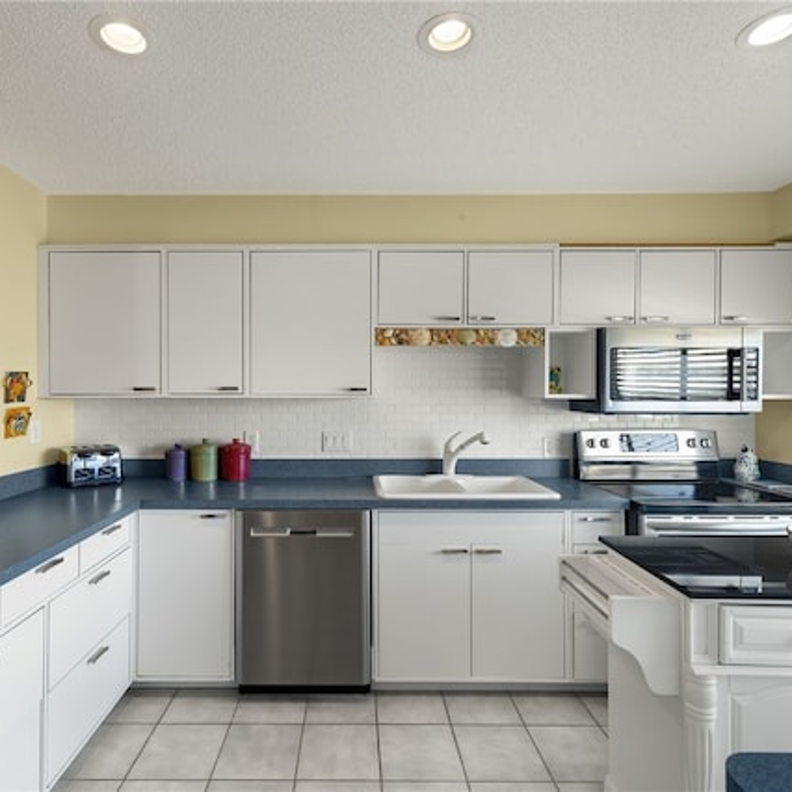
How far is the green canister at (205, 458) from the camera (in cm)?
325.6
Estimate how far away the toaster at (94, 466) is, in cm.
310.0
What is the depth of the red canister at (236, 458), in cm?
327.0
